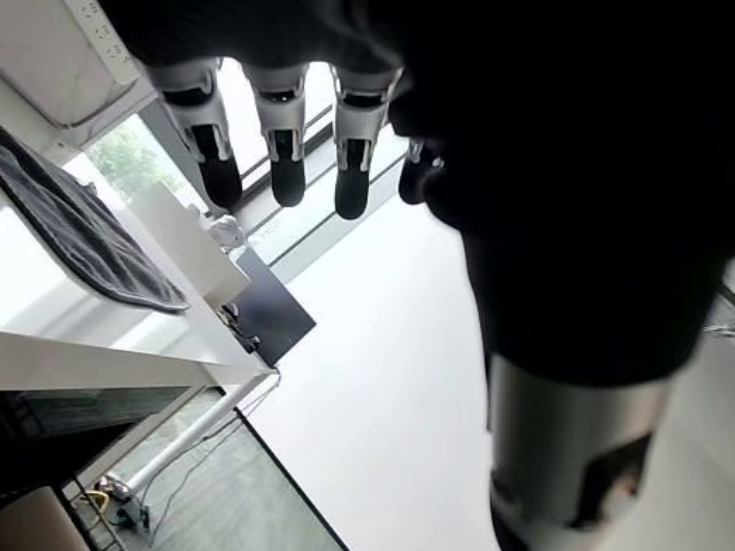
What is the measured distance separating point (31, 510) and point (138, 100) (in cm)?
74.2

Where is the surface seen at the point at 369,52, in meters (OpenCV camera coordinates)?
(0.000, -0.044, 0.088)

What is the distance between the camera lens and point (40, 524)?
416 mm

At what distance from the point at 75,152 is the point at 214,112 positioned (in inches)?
30.11

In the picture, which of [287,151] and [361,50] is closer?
[361,50]

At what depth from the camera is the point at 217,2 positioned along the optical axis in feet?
0.23

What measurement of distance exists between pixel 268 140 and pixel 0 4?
2.309 ft

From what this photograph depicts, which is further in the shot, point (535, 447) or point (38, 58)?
point (38, 58)

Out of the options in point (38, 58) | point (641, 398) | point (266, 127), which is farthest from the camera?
point (38, 58)

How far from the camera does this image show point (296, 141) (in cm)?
16.7

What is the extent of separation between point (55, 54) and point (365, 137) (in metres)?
0.78

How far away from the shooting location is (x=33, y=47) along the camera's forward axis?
65.9cm

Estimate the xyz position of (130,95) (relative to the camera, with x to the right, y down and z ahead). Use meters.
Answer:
(-0.459, -0.348, 0.844)

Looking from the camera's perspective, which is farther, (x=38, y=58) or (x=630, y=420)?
(x=38, y=58)

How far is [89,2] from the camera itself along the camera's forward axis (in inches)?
25.62

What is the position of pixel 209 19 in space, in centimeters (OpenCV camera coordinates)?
(-2.6, -4.2, 7.2)

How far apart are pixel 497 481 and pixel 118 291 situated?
0.34 m

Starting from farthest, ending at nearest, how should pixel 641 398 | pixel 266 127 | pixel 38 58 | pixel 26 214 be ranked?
pixel 38 58, pixel 26 214, pixel 266 127, pixel 641 398

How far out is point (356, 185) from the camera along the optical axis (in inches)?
6.98

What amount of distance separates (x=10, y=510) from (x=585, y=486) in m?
0.55

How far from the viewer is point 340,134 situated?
158mm

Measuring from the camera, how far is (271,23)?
71 mm

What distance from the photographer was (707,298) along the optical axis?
0.06 m
